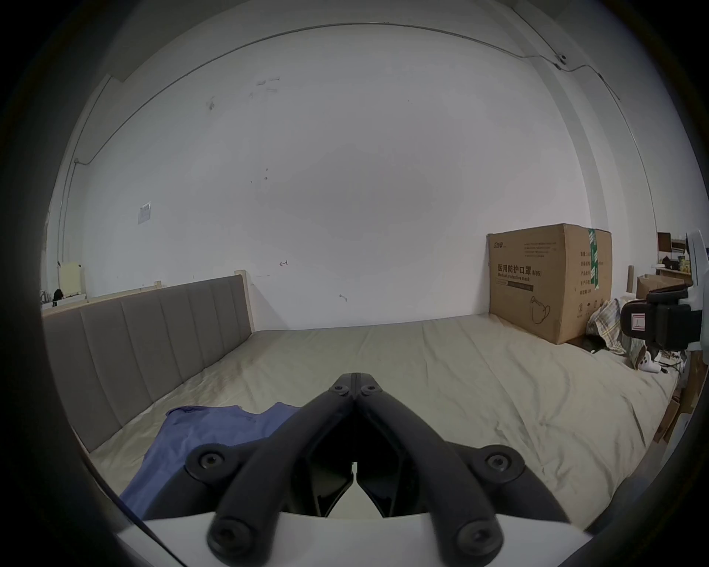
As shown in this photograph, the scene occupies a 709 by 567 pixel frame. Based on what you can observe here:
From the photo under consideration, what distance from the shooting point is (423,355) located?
0.74 meters

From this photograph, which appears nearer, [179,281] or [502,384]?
[502,384]

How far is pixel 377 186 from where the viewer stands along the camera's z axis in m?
1.11

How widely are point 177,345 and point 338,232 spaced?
95.6 cm

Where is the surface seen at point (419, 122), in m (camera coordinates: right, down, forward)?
(0.409, -1.030, 1.034)

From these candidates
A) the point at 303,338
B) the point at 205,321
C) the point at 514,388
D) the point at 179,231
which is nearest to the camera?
the point at 514,388

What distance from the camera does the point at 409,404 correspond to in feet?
1.55

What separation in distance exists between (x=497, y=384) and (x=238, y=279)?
1.28 m

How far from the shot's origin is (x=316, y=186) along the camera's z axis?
1.11 m

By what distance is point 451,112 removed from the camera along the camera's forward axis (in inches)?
39.66

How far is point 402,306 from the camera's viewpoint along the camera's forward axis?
118.8cm

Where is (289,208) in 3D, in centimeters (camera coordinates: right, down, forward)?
(-38.0, -44.2, 113.1)

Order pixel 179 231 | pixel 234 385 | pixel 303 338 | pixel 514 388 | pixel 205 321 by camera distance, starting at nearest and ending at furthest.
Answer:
pixel 514 388 → pixel 234 385 → pixel 205 321 → pixel 303 338 → pixel 179 231

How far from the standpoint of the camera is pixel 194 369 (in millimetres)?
621

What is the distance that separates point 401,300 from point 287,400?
846 mm

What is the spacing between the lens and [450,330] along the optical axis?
0.94 metres

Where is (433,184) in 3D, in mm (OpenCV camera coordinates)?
(465, -591, 1093)

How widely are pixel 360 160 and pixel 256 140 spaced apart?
71.4 cm

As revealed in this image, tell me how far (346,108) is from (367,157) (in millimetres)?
414

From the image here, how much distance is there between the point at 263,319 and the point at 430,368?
1.00 meters

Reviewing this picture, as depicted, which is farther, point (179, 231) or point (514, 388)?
point (179, 231)

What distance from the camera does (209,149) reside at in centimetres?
106.8

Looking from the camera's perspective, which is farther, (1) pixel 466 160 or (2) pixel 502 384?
(1) pixel 466 160
